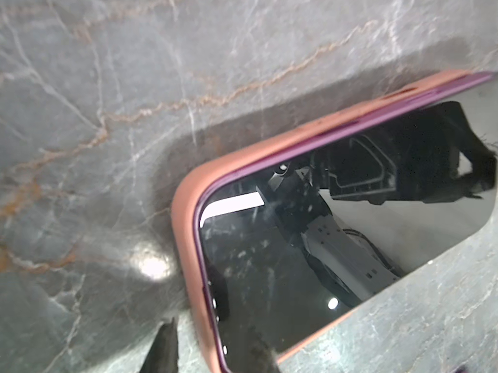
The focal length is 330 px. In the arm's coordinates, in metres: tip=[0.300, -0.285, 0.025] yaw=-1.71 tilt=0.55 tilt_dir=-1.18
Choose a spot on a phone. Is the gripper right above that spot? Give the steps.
Phone: at (319, 213)
Going straight down, the gripper lands at: (204, 334)
Gap right in the image: about 0.041 m
Gap up in the image: about 0.029 m
Image right, in the arm's axes = (cos(yaw), sin(yaw)) = (cos(-1.71), sin(-1.71)) = (-0.139, -0.990)
Image up, in the arm's axes = (-sin(yaw), cos(yaw)) = (0.990, -0.139)
Move = gap right * image right + gap up * image up = 0.041 * (-0.139, -0.990) + 0.029 * (0.990, -0.139) = (0.023, -0.045) m
New position = tip + move = (0.300, -0.285) + (0.023, -0.045) = (0.323, -0.330) m
Distance to move = sqrt(0.023^2 + (-0.045)^2) = 0.051 m
Lined up (within 0.02 m)? 0.051 >= 0.02, so no
